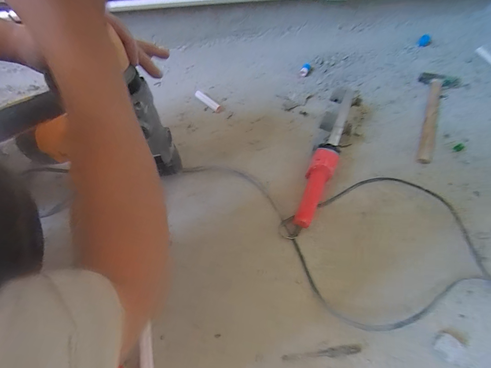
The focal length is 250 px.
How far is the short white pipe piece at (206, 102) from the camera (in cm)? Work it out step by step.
Opposite edges: (195, 91), (220, 110)
Physical size ≈ 8.3 cm
Size in pixels = √((220 - 195)² + (110 - 91)²) = 31 px
Depth = focal length · physical size / size in pixels = 250 · 8.3 / 31 = 66.9 cm
